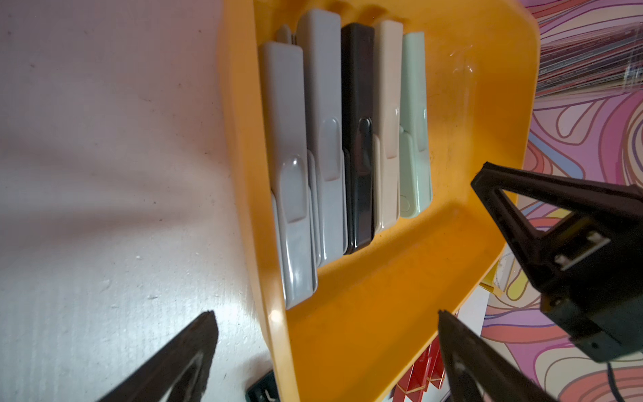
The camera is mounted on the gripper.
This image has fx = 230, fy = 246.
> Estimate the depth separation of the spot at pixel (230, 383) relative to the spot at pixel (58, 211). Tell me briefly.
Roughly 2.6 inches farther from the camera.
> Along the camera's viewing axis, how much farther is the spot at pixel (465, 147) than the spot at pixel (276, 366)? Answer in a sentence.
My estimate is 9.2 inches.
> I'd like to know which is nearer the camera: the spot at pixel (382, 322) or the spot at pixel (462, 376). Answer in a sentence.
It's the spot at pixel (462, 376).
> Please compute the straight-line distance between the spot at pixel (246, 376) and the spot at pixel (465, 147). Tell me briefly.
Estimated: 14.2 inches.
> What's the z-distance of the spot at pixel (246, 376) from the camera? Answer in a sentence.
It's roughly 6.7 inches from the lens.
